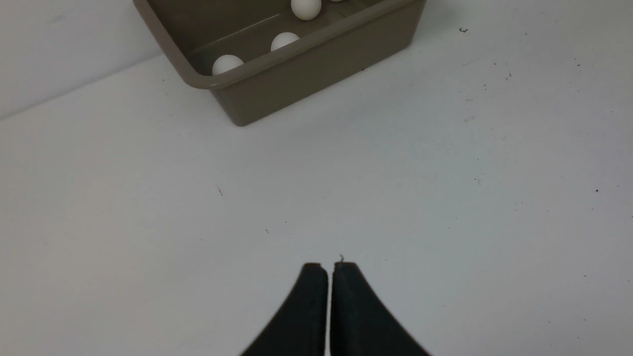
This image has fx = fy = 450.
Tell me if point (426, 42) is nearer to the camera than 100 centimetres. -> Yep
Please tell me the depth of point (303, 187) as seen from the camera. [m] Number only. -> 0.438
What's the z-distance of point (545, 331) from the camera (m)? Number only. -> 0.332
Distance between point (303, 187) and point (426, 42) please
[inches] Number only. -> 10.2
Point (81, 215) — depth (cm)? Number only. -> 44.5
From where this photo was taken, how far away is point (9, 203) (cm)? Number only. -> 46.4
